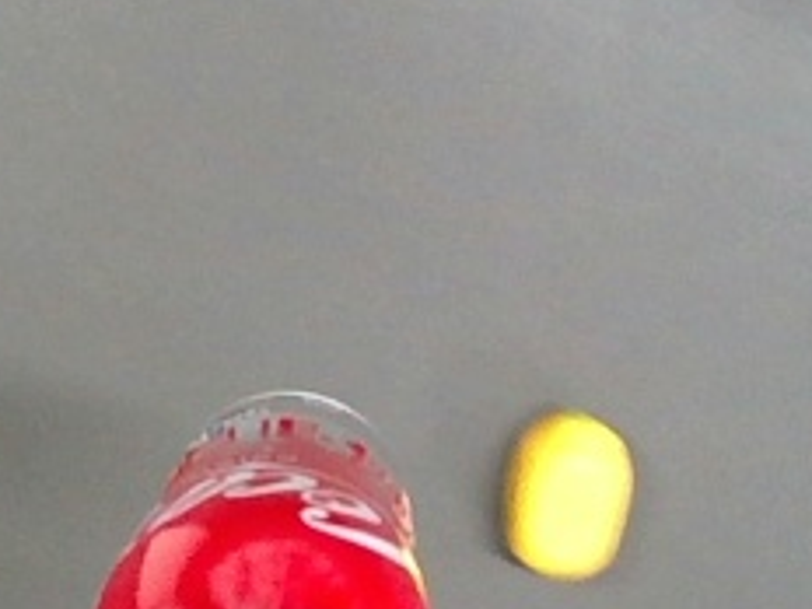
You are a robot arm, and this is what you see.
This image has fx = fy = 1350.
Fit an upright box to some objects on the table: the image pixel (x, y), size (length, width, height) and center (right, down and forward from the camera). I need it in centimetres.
- yellow oval object: [568, 481]; [7.5, 5.8, 4.0]; [7.6, 8.9, 65.7] cm

